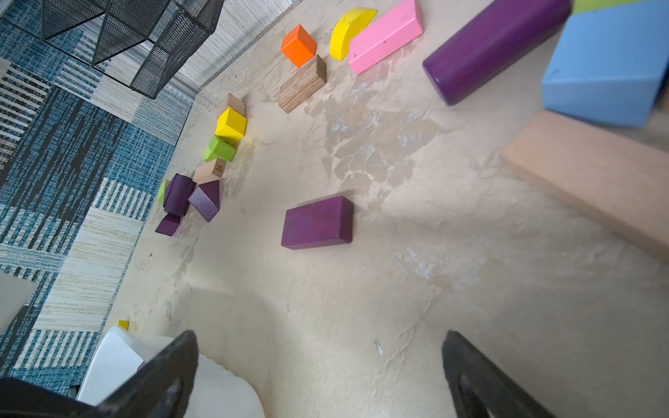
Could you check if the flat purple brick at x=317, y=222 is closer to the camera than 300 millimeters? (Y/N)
Y
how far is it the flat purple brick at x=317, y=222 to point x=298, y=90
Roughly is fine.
About 154 millimeters, straight-line.
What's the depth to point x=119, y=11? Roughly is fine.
The depth is 489 millimeters.
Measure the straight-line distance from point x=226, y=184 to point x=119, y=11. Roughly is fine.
Best guess: 483 millimeters.
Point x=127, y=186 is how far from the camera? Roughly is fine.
604 millimeters, roughly.
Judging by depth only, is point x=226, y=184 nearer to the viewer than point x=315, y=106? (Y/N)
N
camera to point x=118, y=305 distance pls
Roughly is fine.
It's 493 millimeters away.
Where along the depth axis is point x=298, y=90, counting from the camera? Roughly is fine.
The depth is 266 millimeters.
